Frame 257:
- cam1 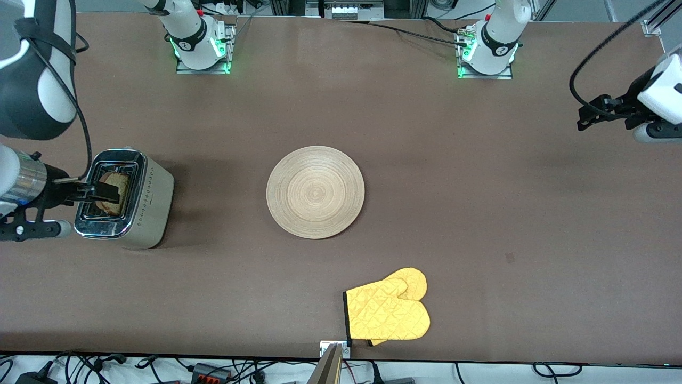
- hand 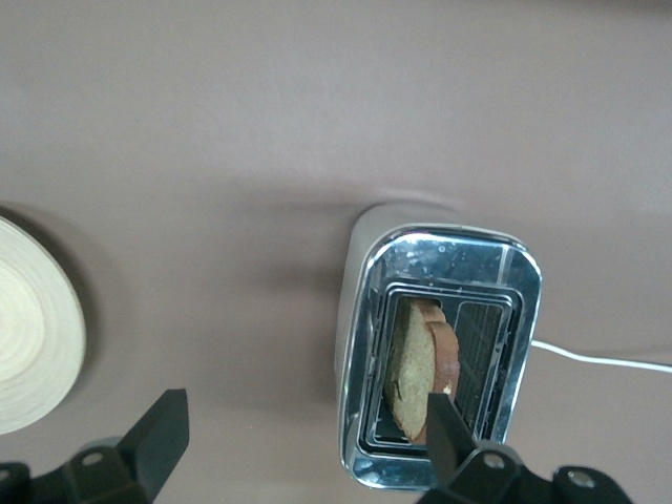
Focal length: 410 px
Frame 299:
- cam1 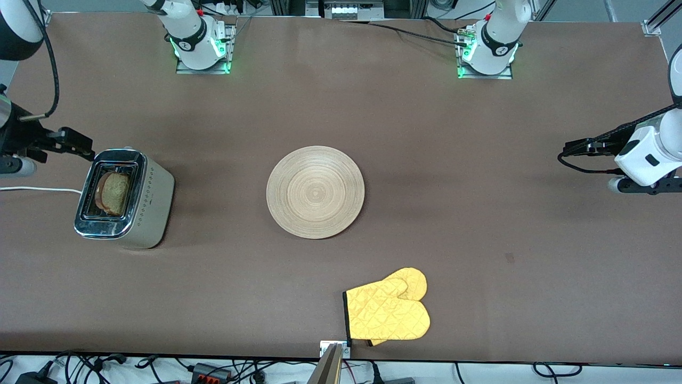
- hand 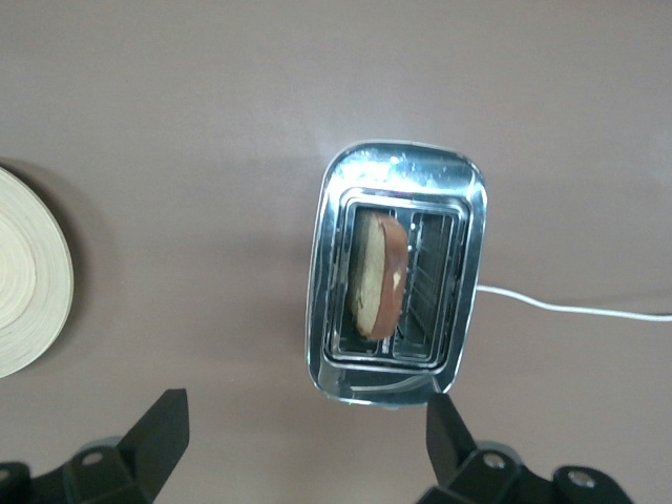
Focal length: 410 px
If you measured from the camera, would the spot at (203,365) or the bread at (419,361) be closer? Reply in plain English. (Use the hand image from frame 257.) It looks like the bread at (419,361) is nearer.
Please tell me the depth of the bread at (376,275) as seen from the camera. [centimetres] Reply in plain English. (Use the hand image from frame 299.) 33.3 cm from the camera.
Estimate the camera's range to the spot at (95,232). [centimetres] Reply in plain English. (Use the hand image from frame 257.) Looks like 49.3 cm.
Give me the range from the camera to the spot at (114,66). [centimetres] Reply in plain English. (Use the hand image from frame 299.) I'd estimate 50.6 cm.
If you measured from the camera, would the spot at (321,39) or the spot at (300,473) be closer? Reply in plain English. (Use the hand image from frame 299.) The spot at (321,39) is closer to the camera.
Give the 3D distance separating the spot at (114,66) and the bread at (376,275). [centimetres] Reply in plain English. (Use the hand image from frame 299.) That's roughly 43.8 cm.
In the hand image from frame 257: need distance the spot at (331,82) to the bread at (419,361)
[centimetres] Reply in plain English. Around 32.4 cm.
